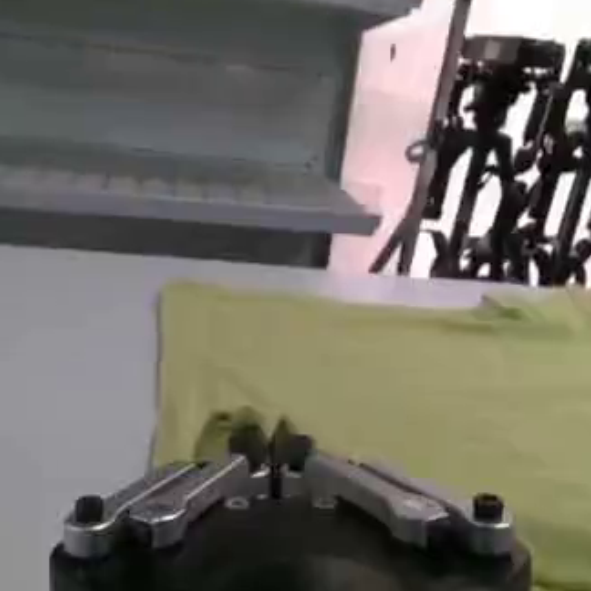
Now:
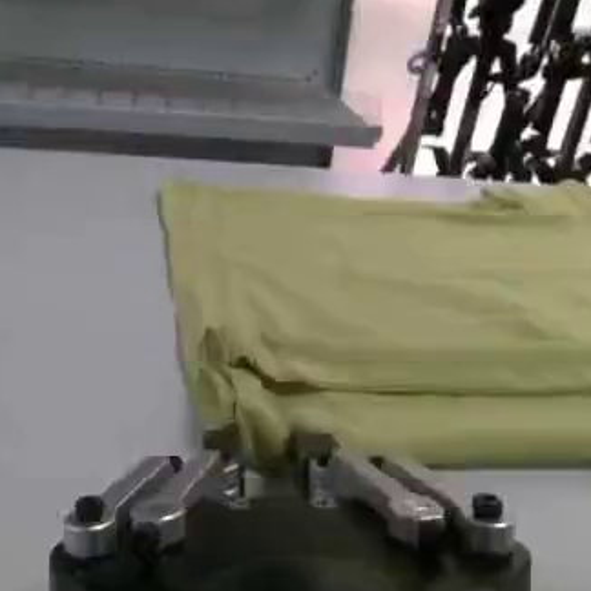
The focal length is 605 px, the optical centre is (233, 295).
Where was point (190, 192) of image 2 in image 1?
[189, 297]
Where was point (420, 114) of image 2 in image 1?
[419, 202]
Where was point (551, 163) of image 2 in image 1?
[548, 249]
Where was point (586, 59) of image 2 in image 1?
[578, 153]
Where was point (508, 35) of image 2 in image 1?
[502, 129]
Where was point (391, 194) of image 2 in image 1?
[390, 299]
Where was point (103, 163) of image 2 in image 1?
[103, 262]
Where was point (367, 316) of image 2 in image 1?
[365, 444]
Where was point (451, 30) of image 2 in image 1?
[448, 120]
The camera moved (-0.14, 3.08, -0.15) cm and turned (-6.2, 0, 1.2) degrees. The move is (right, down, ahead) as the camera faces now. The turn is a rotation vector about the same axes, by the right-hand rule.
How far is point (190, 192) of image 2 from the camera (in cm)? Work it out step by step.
Match in image 1: (189, 297)
Lens distortion: small
Without the rotation = (189, 297) rotated by (6.2, 0, -1.2) degrees = (188, 232)
Parallax in y = 232 - 192 = 40 px
Pixels from centre = 232 - 295 = -63 px
Depth = (focal length * move down - pixels from centre * move ahead) / parallax = (605 * 3.08 - (-63) * (-0.15)) / 40 = (1863.4 - 9.45) / 40 = 1853.95 / 40 = 46.3 cm
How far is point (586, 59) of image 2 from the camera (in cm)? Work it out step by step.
Match in image 1: (578, 153)
Lens distortion: small
Without the rotation = (578, 153) rotated by (6.2, 0, -1.2) degrees = (585, 74)
Parallax in y = 74 - 59 = 15 px
Pixels from centre = 74 - 295 = -221 px
Depth = (focal length * move down - pixels from centre * move ahead) / parallax = (605 * 3.08 - (-221) * (-0.15)) / 15 = (1863.4 - 33.15) / 15 = 1830.25 / 15 = 122.0 cm
